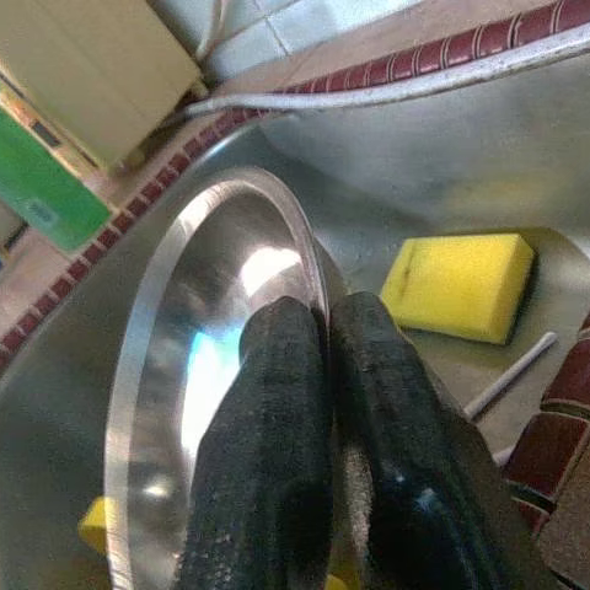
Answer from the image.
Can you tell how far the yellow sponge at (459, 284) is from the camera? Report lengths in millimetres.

307 millimetres

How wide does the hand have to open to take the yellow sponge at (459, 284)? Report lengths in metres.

0.09 metres

